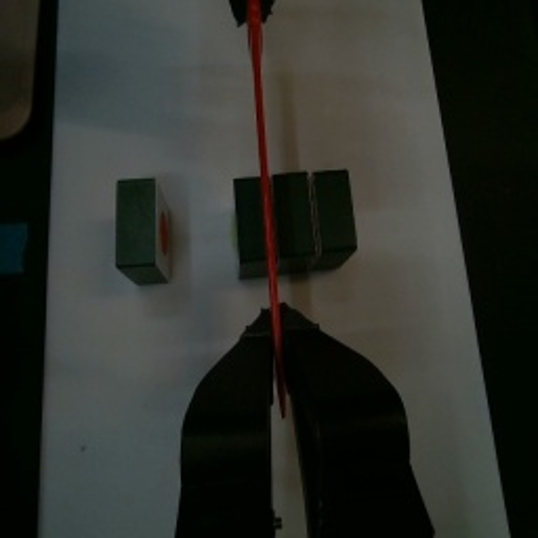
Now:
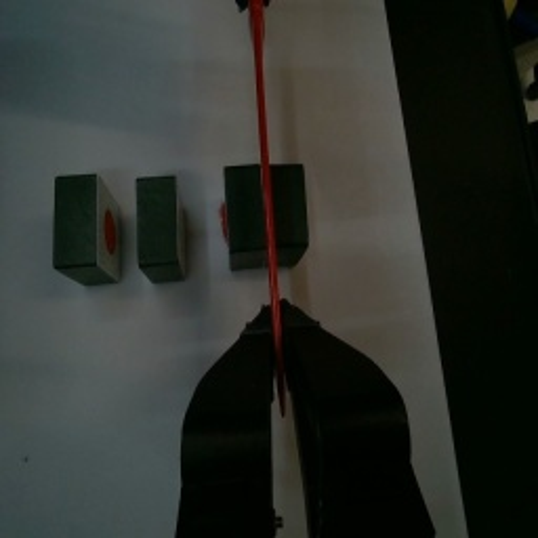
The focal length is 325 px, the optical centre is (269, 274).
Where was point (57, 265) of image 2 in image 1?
[119, 265]
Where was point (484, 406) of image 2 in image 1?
[527, 411]
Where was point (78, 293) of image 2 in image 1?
[131, 291]
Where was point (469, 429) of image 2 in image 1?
[512, 434]
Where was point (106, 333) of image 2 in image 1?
[157, 330]
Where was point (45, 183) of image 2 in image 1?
[99, 188]
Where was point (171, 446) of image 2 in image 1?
hidden
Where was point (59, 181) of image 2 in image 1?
[121, 185]
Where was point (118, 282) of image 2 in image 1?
[169, 282]
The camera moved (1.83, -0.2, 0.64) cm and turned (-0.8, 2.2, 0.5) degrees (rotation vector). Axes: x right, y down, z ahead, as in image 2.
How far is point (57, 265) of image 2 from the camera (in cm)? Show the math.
Match in image 1: (119, 265)
Lens distortion: small
Without the rotation = (119, 265) rotated by (0.8, -2.2, -0.5) degrees = (103, 262)
Disparity in x = 103 - 57 = 46 px
Pixels from centre = 103 - 269 = -166 px
Depth = (focal length * move right - pixels from centre * move ahead) / disparity = (325 * 1.83 - (-166) * 0.64) / 46 = (594.75 - (-106.24)) / 46 = 700.99 / 46 = 15.2 cm
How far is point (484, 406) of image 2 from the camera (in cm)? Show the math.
Match in image 1: (527, 411)
Lens distortion: small, but non-square pixels can throw off triangulation
Estimated depth ≈ 19.2 cm
